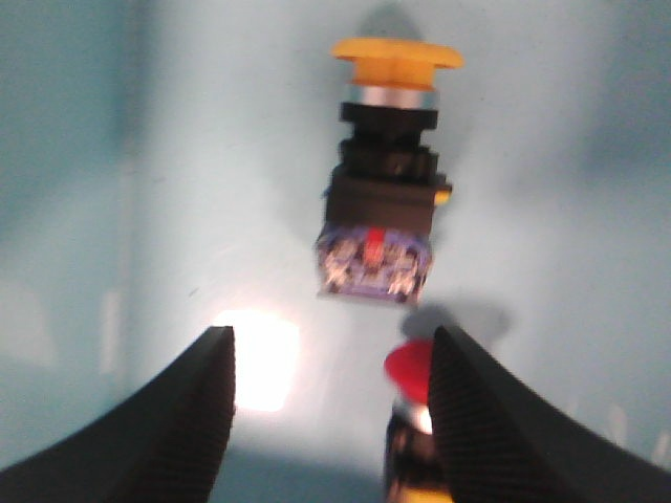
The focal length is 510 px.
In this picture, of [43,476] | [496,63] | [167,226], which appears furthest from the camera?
[167,226]

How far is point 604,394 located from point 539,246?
2.46 inches

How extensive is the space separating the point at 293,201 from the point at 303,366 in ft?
0.215

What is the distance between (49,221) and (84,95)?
0.169ft

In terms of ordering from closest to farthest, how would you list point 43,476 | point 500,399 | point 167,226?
point 43,476 → point 500,399 → point 167,226

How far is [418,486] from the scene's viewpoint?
17.0cm

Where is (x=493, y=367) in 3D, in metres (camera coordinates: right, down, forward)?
(0.029, 0.023, 0.094)

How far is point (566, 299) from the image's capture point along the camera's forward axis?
0.613 ft

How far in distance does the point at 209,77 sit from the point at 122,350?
11.3 cm

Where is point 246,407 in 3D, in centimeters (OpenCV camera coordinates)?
(-3.5, 6.8, 21.1)

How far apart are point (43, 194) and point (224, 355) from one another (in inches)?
5.36

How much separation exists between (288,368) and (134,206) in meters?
0.086

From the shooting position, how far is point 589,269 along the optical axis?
7.23 inches

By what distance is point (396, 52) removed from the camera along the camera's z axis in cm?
14.3

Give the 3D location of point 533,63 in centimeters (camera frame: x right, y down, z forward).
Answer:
(6.6, -5.7, 17.0)

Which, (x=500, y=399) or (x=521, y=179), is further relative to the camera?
(x=521, y=179)

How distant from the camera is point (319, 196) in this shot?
18.8cm

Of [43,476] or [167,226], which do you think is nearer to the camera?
[43,476]

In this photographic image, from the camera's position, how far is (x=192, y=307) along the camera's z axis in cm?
20.2

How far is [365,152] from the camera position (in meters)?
0.152

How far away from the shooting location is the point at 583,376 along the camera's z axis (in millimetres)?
193

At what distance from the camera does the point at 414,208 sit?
0.155 metres
